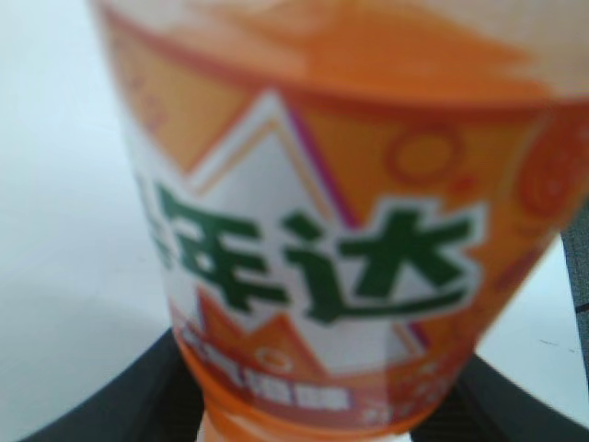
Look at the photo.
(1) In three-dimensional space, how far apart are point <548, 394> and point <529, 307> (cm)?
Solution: 3.7cm
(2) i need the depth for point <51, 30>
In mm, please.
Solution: 286mm
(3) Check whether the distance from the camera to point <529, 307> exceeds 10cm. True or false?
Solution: true
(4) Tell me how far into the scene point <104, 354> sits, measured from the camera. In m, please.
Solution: 0.175m
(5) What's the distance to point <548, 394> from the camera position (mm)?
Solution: 174mm
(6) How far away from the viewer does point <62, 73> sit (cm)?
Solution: 27.2cm
